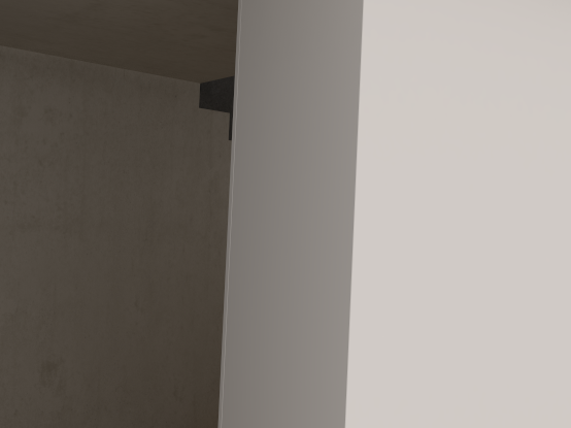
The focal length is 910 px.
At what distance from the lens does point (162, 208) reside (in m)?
5.71

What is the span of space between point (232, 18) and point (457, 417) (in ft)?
7.36

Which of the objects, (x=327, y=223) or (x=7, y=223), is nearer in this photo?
(x=327, y=223)

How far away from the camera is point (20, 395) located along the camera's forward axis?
5.07 m

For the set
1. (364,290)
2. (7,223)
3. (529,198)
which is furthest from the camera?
(7,223)

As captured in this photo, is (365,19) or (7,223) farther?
(7,223)

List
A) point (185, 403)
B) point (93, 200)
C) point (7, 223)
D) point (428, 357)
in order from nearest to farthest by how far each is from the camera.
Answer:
point (428, 357), point (7, 223), point (93, 200), point (185, 403)

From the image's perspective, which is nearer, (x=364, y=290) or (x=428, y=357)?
(x=364, y=290)

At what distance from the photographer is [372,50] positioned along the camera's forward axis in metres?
2.68

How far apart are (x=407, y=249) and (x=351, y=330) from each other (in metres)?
0.32

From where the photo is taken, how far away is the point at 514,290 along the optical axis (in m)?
3.10

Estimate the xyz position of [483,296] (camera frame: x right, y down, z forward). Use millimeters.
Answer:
(637, 266, 2991)

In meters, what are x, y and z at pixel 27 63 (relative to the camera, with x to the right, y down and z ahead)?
(-1.47, -0.86, 5.14)

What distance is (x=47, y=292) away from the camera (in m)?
5.19

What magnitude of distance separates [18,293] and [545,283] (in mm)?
3052

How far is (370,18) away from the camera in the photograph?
105 inches

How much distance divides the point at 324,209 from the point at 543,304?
38.0 inches

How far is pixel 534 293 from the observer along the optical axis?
10.4 feet

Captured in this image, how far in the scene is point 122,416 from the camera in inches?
217

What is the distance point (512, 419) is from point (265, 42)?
1.49 meters

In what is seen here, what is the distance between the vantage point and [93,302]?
5.38 m

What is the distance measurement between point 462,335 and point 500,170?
56 cm

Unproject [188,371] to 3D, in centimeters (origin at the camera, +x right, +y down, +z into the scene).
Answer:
(-63, 101, 582)
